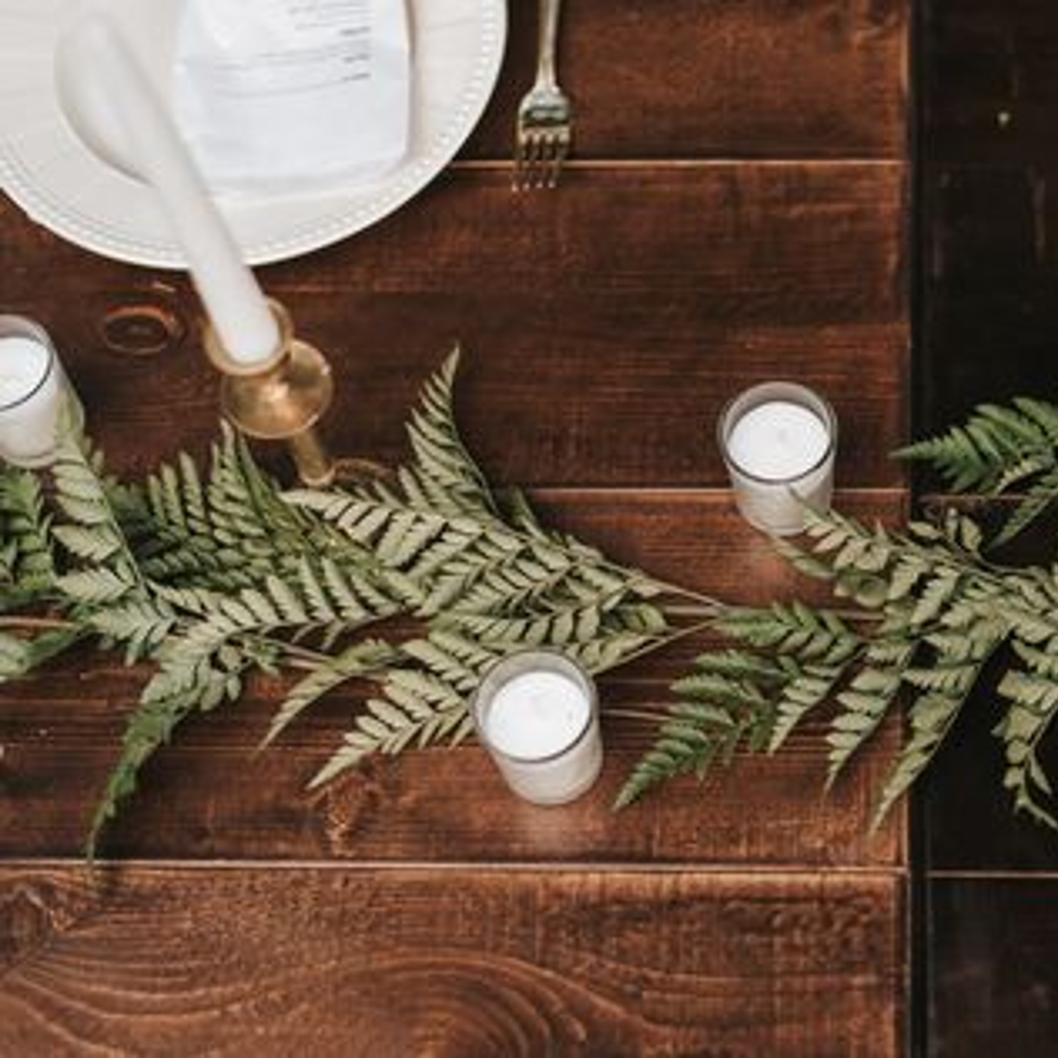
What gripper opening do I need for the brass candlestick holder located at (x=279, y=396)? roughly 0.05 meters
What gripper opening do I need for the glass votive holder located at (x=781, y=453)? roughly 0.05 meters
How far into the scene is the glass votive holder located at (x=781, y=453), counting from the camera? 1.32 meters, roughly.
